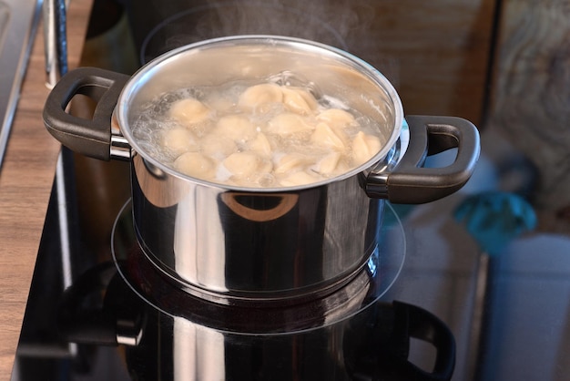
Q: Ranking the stainless steel pot at (262, 218) and the pot rim at (259, 40) by distance from the camera, which comes out farther?
A: the pot rim
Q: Give me the depth of the white dumpling at (247, 164). Give it in cm.
A: 92.1 cm
Q: How far does the pot rim at (259, 40) sit from the white dumpling at (247, 164)? Give it in cm.
A: 13.0 cm
Q: Out of point (519, 322) and point (554, 169), which one is the farther away?
A: point (554, 169)
